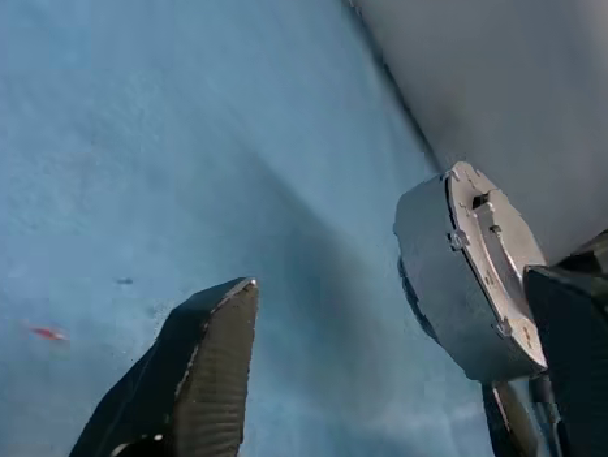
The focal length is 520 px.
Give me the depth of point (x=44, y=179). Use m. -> Approximately 0.134 m.
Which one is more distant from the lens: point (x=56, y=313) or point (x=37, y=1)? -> Point (x=37, y=1), it's more distant.
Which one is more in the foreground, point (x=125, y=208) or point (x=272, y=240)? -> Point (x=125, y=208) is closer to the camera.
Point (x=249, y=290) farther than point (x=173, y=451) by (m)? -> Point (x=249, y=290) sits 0.043 m further back.
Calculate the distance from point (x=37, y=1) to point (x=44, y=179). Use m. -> Straight line: 0.057 m.
